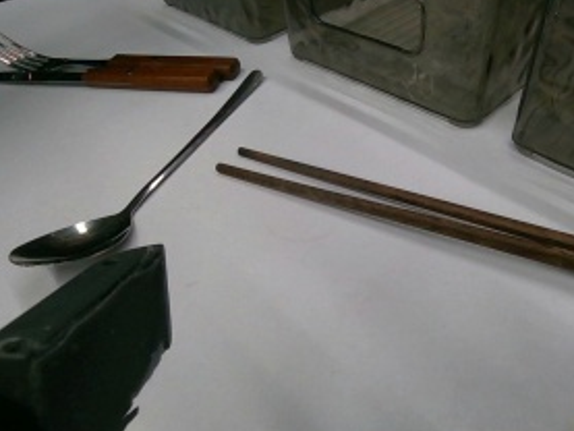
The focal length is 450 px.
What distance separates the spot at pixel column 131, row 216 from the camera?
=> Approximately 22.4 centimetres.
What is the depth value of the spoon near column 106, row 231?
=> Approximately 20.7 centimetres.
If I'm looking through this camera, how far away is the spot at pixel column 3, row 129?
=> Approximately 30.7 centimetres.
